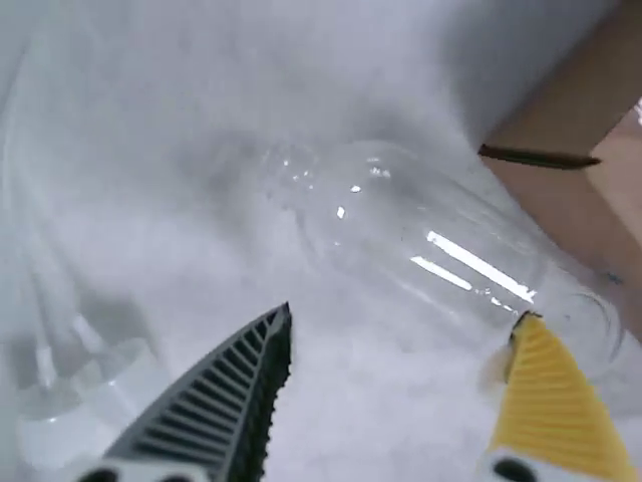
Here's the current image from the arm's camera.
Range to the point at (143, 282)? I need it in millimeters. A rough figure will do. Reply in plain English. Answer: I'd say 146 millimeters.
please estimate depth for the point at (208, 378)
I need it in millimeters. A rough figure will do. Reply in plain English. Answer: Roughly 98 millimeters.
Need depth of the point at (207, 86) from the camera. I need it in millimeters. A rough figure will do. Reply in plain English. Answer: That's 134 millimeters.
